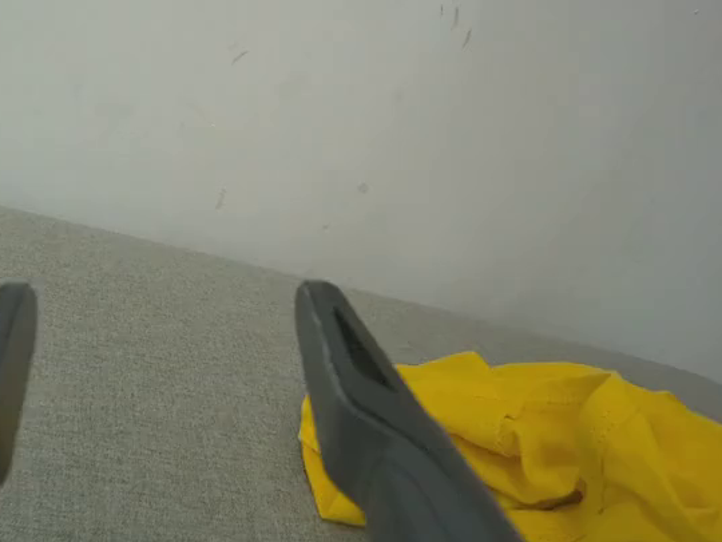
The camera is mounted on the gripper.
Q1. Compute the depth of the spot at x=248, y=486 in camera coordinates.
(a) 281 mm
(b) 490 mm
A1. a

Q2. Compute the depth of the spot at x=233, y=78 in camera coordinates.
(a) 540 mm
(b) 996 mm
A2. a

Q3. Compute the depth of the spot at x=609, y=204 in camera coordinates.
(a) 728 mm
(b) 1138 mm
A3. a

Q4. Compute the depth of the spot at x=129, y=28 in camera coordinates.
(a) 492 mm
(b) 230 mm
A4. a

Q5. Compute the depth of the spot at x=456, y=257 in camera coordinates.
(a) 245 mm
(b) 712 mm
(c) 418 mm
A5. b

